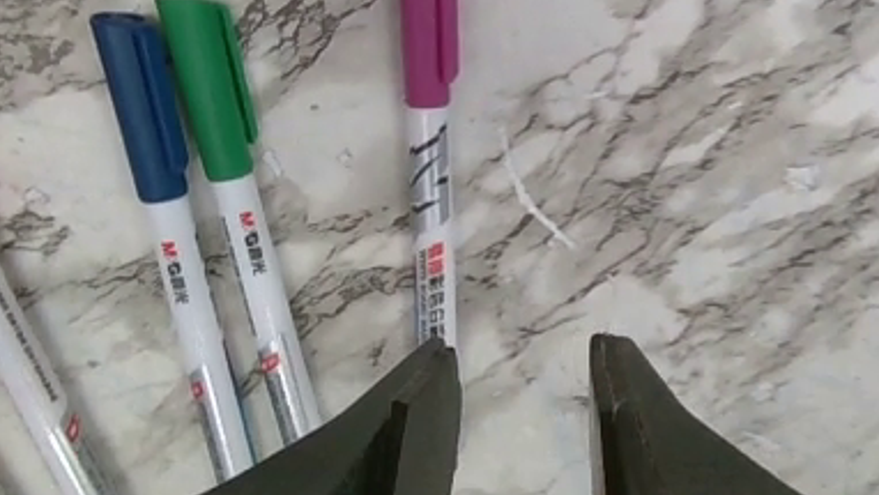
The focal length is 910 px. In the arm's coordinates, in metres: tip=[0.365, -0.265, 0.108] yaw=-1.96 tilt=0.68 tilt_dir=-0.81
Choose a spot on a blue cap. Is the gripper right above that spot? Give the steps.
Blue cap: at (130, 40)
Spot straight below the gripper: (426, 232)
Gap right in the image: about -0.062 m
Gap up in the image: about 0.049 m
Image right, in the arm's axes = (cos(yaw), sin(yaw)) = (cos(-1.96), sin(-1.96)) = (-0.379, -0.925)
Image up, in the arm's axes = (-sin(yaw), cos(yaw)) = (0.925, -0.379)
Move = gap right * image right + gap up * image up = -0.062 * (-0.379, -0.925) + 0.049 * (0.925, -0.379) = (0.069, 0.039) m
Target = tip + move = (0.365, -0.265) + (0.069, 0.039) = (0.434, -0.226) m
Length of the move = sqrt(0.069^2 + 0.039^2) = 0.079 m
Lined up (within 0.02 m)? 0.079 >= 0.02, so no
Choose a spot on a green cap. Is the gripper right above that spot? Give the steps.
Green cap: at (201, 35)
Spot straight below the gripper: (426, 232)
Gap right in the image: about -0.048 m
Gap up in the image: about 0.049 m
Image right, in the arm's axes = (cos(yaw), sin(yaw)) = (cos(-1.96), sin(-1.96)) = (-0.379, -0.925)
Image up, in the arm's axes = (-sin(yaw), cos(yaw)) = (0.925, -0.379)
Move = gap right * image right + gap up * image up = -0.048 * (-0.379, -0.925) + 0.049 * (0.925, -0.379) = (0.064, 0.026) m
Target = tip + move = (0.365, -0.265) + (0.064, 0.026) = (0.429, -0.239) m
Length of the move = sqrt(0.064^2 + 0.026^2) = 0.069 m
Lined up (within 0.02 m)? 0.069 >= 0.02, so no
